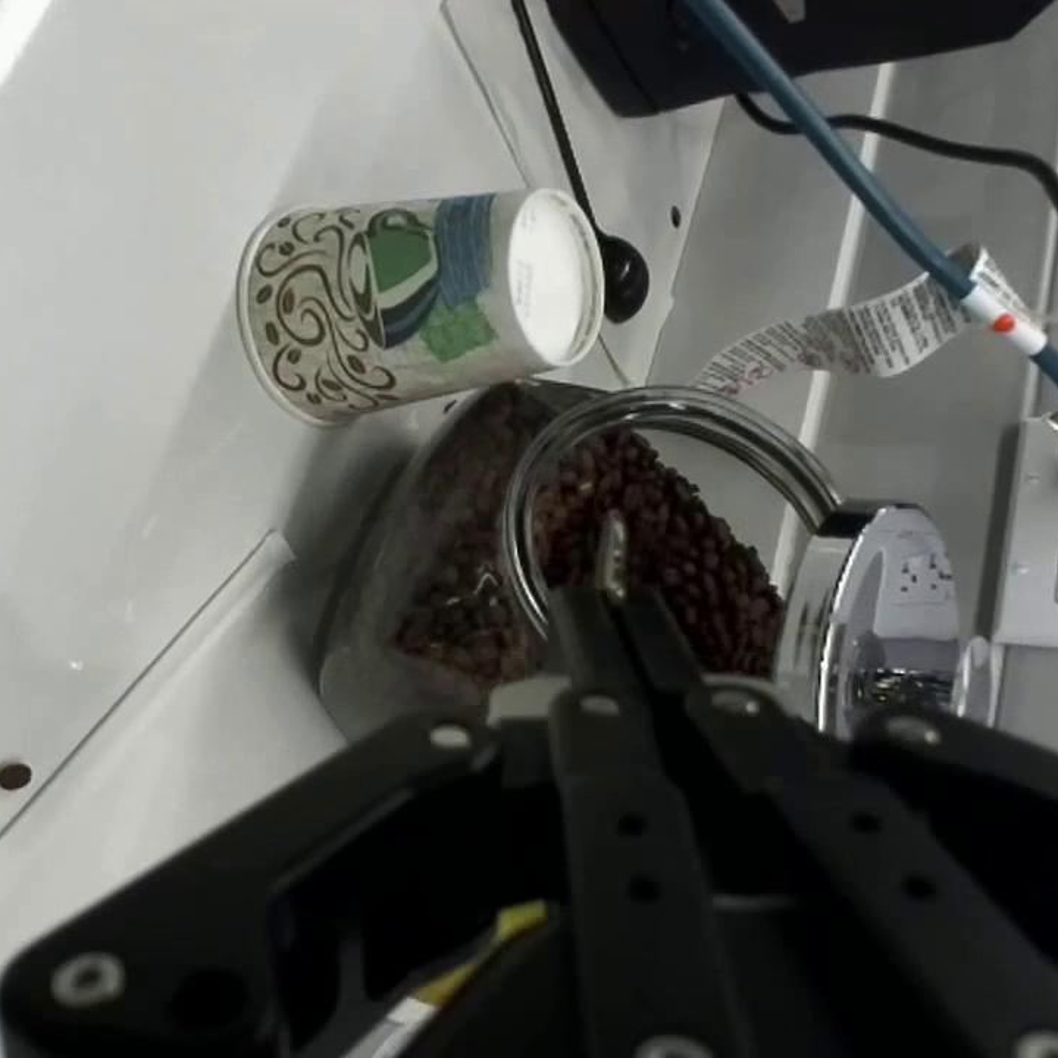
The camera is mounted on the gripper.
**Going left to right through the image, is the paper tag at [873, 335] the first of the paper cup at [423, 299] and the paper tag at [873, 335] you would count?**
no

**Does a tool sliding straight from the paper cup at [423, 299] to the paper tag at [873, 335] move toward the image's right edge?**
yes

